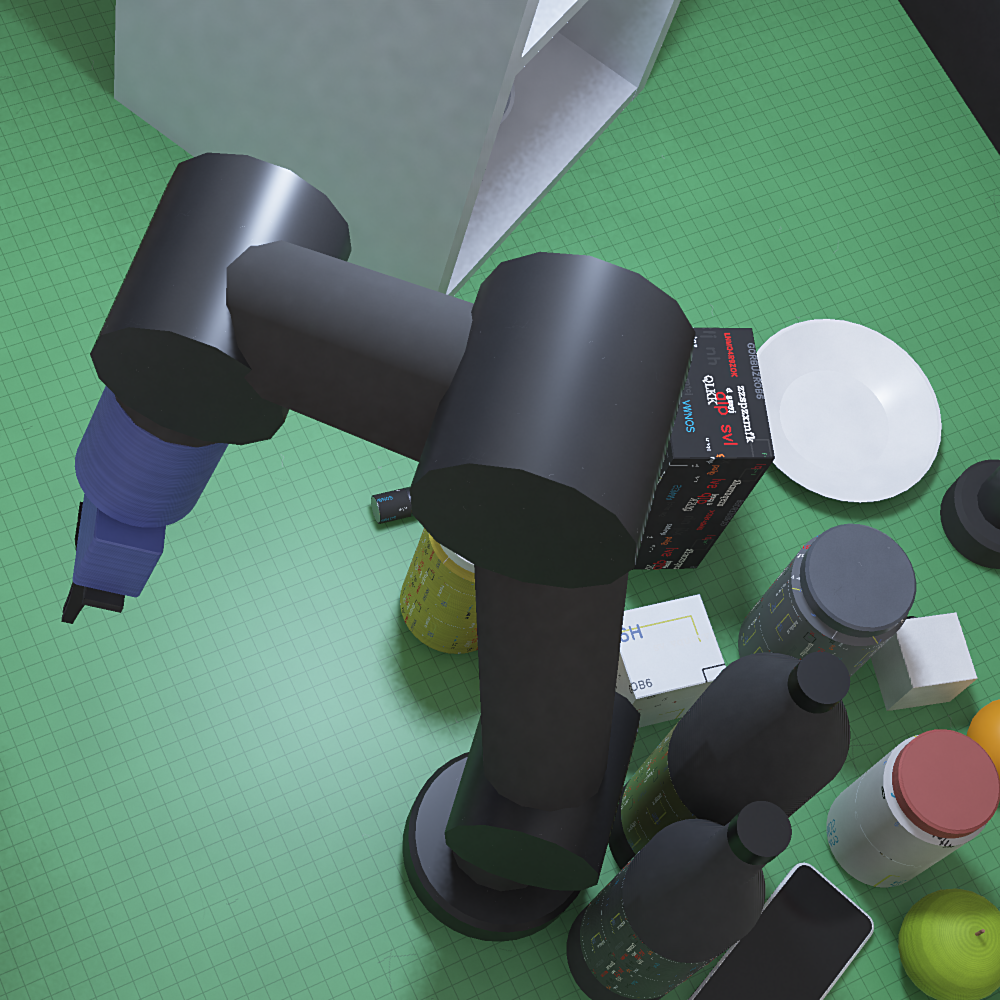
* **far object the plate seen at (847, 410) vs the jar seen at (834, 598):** The plate.
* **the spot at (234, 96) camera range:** 1.38m.
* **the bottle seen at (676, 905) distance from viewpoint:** 1.08m.
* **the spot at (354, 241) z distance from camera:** 1.42m.
